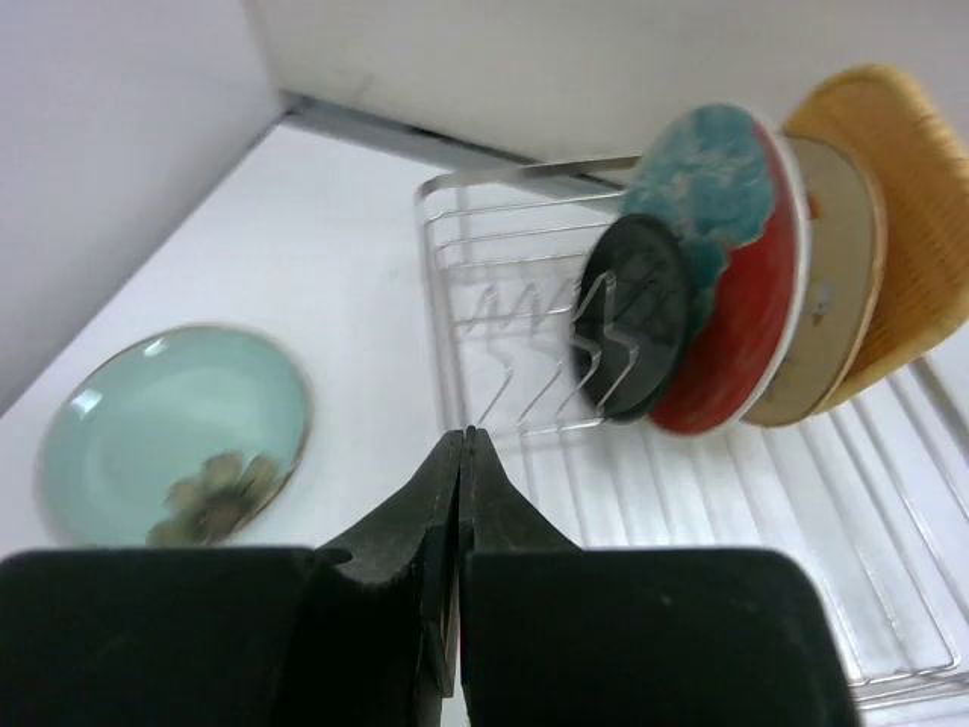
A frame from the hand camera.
After a quarter turn to the left, which edge would the wooden plate near (901, 212) be closer to, the top or bottom? Answer: top
To group a napkin with the beige plate near (825, 273), which side of the photo, right or left, should it be placed on? Answer: right
